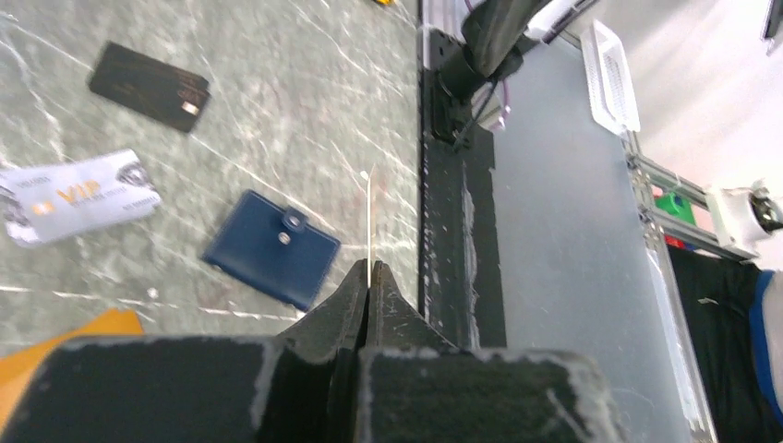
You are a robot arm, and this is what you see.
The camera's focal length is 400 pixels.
- If the black card at (142, 83) were spun around to face directly away from the wallet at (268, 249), which side of the picture would it be facing, left or right?
- Left
- Nudging the wallet so it sits further from the image's vertical centre line means moving it which way, left or right?
- Left
- When handing tools across in bottom-to-top image order, which of the wallet or the black card at (142, 83) passes over last?
- The black card
